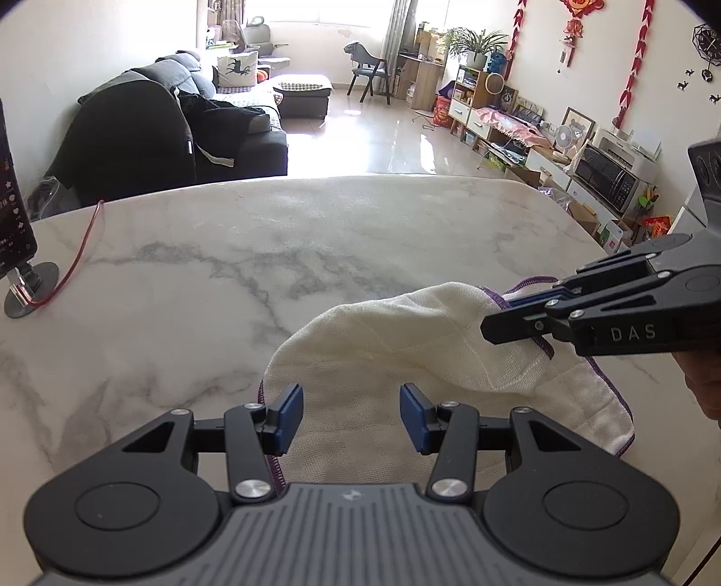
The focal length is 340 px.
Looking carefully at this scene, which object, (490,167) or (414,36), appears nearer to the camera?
(490,167)

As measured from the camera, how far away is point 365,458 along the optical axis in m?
0.189

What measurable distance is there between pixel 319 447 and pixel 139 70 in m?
1.891

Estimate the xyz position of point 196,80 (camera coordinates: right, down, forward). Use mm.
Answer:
(-1065, -1575, 1714)

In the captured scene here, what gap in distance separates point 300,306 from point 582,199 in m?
2.213

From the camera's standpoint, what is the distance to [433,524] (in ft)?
0.158

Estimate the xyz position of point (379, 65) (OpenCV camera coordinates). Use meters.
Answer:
(0.354, -3.136, 3.434)

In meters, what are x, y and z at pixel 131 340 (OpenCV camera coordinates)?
(-0.172, 0.024, 0.221)

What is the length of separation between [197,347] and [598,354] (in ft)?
0.811

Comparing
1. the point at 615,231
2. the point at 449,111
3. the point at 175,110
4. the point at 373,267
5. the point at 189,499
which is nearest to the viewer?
the point at 189,499

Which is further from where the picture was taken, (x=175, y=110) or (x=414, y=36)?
(x=414, y=36)

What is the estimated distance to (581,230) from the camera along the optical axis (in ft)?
1.447

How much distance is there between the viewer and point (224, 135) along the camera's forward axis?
955mm

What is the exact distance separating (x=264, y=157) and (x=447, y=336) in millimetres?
1026

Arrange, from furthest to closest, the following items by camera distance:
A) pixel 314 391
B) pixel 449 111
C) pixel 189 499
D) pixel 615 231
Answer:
pixel 449 111
pixel 615 231
pixel 314 391
pixel 189 499

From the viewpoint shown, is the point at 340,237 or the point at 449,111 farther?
the point at 449,111

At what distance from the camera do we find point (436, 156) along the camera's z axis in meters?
2.552

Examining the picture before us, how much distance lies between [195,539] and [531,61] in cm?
342.5

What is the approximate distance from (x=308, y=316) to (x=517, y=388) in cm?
16.2

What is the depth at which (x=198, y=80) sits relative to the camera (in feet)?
5.768

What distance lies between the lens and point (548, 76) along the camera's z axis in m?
1.936

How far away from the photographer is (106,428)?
17.1 cm

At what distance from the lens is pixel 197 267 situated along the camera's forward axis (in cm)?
28.3
